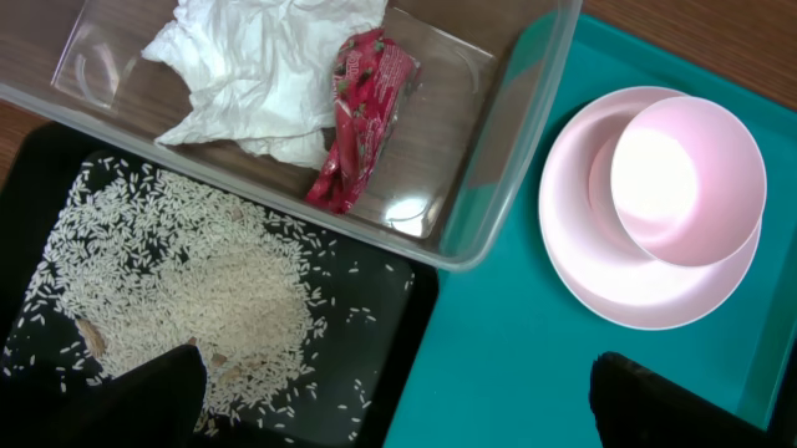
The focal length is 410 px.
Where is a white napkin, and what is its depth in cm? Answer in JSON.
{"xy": [250, 49], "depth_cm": 26.0}
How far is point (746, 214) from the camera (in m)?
0.30
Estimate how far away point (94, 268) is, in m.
0.28
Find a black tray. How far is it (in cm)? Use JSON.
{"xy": [366, 352], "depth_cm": 30.1}
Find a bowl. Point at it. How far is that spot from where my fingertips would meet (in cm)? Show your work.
Where the fingertips would meet: at (396, 368), depth ≈ 9.5 cm
Bowl: at (688, 187), depth ≈ 33.2 cm
Ahead = object depth − fingertip depth = 33.2 − 9.5 = 23.7 cm
Right of the fingertips ≈ 23.9 cm
Down from the fingertips ≈ -6.5 cm
Distance = √(ahead² + right² + down²) = √(23.7² + 23.9² + (-6.5)²) = 34.3 cm
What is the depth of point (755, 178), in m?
0.30
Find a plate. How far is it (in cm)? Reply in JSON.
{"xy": [649, 294], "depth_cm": 32.4}
